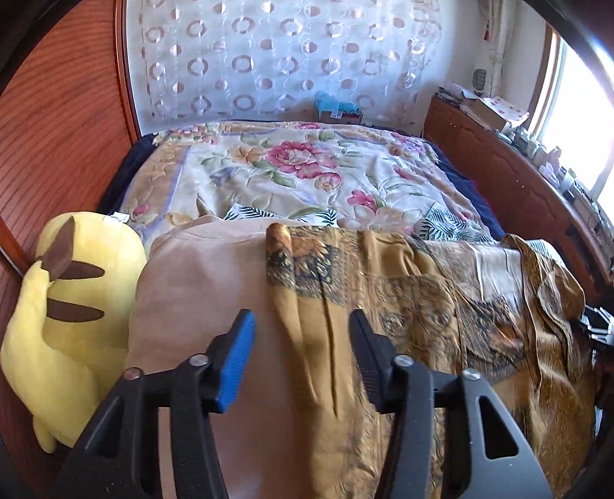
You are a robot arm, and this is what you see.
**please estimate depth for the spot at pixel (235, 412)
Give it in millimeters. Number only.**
101

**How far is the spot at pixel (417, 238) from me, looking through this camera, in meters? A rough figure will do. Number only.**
0.23

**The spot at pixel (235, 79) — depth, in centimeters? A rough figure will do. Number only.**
124

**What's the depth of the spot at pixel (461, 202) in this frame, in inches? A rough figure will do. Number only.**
30

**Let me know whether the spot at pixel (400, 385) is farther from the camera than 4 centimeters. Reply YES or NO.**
YES.

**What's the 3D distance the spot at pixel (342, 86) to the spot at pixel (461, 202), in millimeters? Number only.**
1251

